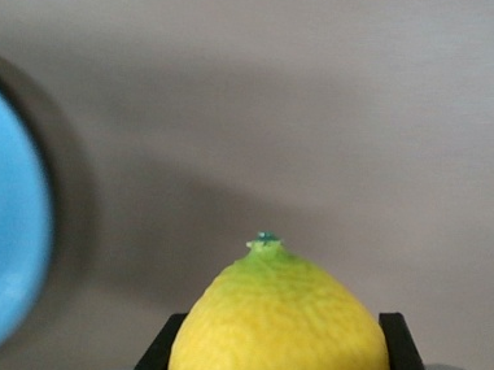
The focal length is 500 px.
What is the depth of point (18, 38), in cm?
27.9
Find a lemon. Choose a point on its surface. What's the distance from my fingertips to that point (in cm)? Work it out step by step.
Where the fingertips would meet: at (287, 331), depth ~ 16.4 cm
Lemon: at (279, 368), depth ~ 10.6 cm
Ahead = object depth - fingertip depth = 10.6 - 16.4 = -5.8 cm
Right of the fingertips ~ 0.2 cm
Down from the fingertips ~ -1.3 cm
Total distance = sqrt(ahead**2 + right**2 + down**2) = sqrt((-5.8)**2 + 0.2**2 + (-1.3)**2) = 5.9 cm
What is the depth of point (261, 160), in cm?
28.4
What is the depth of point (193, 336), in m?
0.12
